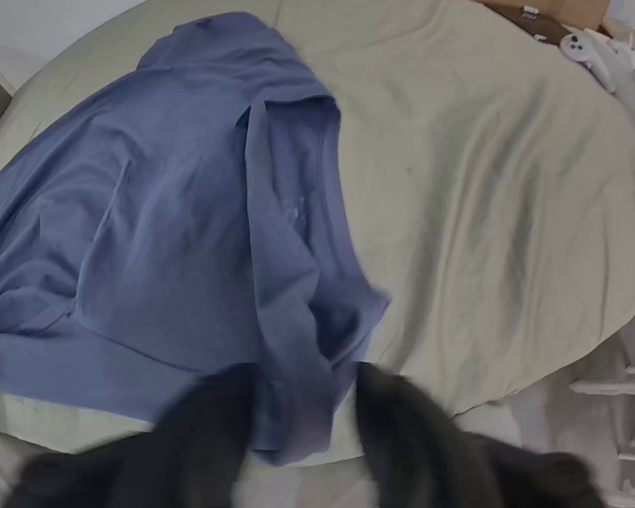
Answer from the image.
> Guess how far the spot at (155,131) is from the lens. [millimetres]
About 279 millimetres
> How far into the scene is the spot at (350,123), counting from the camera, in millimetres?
About 236 millimetres
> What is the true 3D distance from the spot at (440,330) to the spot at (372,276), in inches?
About 2.3 inches
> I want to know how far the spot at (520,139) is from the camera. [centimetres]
About 22.1 centimetres
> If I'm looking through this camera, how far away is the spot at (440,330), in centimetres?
About 16.8 centimetres
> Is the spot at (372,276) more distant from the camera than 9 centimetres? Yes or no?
Yes
